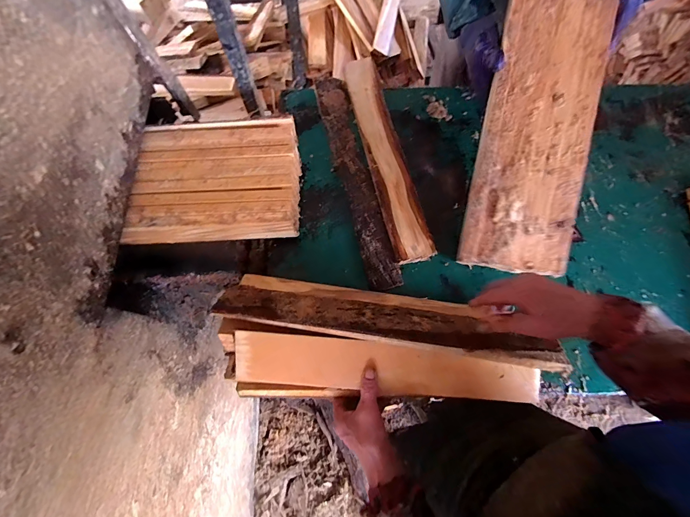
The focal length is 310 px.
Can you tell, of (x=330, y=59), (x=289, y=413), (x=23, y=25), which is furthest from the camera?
(x=330, y=59)

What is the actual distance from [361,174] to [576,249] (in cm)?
43.6

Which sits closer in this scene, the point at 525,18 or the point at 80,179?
the point at 80,179

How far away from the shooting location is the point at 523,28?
0.502 meters

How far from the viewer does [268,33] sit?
1.346 m

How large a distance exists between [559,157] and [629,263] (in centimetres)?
26.6

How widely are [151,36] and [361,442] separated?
5.349 feet

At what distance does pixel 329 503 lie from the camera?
44.21 inches

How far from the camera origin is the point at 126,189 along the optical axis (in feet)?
1.640

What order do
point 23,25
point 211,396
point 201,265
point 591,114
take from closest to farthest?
point 23,25, point 591,114, point 201,265, point 211,396

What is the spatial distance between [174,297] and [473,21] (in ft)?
2.467

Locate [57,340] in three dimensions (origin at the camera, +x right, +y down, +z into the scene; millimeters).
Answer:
(-346, 99, 374)

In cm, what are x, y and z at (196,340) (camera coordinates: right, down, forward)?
(-34.1, 18.9, 71.2)

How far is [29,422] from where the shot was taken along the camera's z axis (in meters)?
0.338

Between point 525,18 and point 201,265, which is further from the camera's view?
point 201,265

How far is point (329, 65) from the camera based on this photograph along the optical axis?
133.1 centimetres

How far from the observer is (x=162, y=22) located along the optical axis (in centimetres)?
127.0

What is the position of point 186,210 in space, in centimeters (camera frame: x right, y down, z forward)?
(-26.7, -8.1, 52.5)

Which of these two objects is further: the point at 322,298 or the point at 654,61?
the point at 654,61

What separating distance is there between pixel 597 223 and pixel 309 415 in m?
1.107

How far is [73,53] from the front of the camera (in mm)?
412

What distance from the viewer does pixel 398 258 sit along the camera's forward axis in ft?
1.881

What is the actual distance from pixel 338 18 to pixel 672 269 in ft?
4.950
